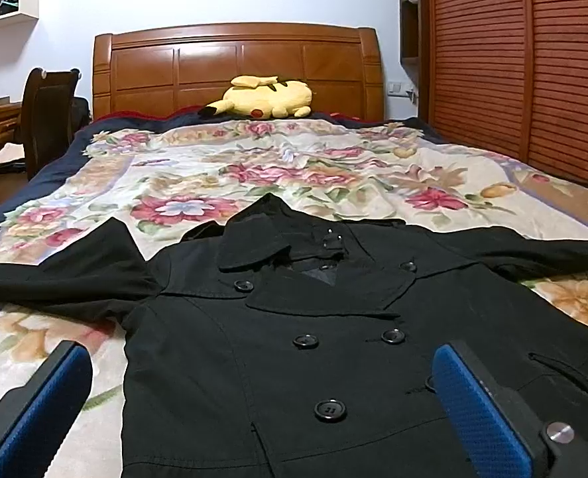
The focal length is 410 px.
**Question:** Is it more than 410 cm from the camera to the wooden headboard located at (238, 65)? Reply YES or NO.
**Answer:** NO

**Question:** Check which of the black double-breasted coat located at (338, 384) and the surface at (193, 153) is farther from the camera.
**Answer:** surface at (193, 153)

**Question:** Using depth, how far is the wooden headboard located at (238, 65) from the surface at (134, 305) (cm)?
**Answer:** 163.9

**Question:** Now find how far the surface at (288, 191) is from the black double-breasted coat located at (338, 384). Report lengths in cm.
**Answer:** 59.4

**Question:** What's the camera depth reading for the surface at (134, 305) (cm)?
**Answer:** 38.5

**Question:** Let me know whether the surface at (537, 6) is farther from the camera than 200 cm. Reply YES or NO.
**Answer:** NO

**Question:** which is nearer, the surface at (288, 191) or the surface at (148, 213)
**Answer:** surface at (148, 213)

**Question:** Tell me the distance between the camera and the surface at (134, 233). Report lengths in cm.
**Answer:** 62.2

